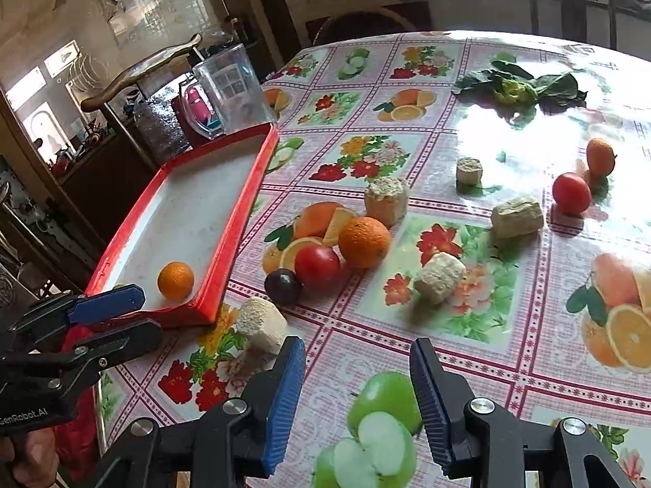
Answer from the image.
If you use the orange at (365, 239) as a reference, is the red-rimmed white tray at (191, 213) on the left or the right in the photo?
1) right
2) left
2
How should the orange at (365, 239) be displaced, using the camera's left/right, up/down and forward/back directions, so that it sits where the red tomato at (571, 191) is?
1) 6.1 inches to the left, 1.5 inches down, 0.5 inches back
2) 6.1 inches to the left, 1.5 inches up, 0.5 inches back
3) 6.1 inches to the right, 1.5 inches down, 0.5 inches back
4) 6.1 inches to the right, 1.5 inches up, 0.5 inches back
4
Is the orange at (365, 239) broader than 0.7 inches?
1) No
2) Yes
2
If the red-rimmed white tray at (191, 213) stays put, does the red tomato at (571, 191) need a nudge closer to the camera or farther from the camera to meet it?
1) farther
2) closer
1
